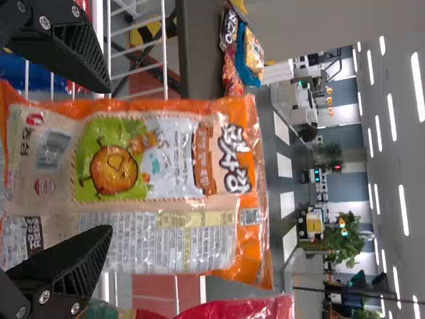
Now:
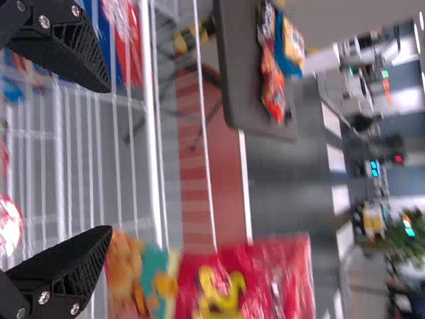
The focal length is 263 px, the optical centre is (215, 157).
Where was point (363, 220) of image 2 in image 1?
[306, 224]
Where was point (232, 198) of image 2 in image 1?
hidden
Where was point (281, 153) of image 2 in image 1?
hidden
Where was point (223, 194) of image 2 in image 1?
hidden
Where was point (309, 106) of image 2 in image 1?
[262, 114]
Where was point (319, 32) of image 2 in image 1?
[276, 45]
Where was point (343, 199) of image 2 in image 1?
[289, 204]
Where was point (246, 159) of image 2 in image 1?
hidden
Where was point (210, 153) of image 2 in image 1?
hidden
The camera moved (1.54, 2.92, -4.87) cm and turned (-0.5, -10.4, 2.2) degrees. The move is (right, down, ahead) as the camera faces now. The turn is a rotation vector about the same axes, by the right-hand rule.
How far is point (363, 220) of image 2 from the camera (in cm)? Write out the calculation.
Match in image 1: (306, 224)
Lens distortion: small
Without the rotation = (306, 224) rotated by (0.5, 10.4, -2.2) degrees = (366, 222)
Disparity in x = 366 - 363 = 3 px, too small to triangulate
Depth by eye: about 656.3 cm
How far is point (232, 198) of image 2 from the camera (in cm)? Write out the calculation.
Match in image 1: hidden, so can't triangulate
Depth by eye: about 237.1 cm
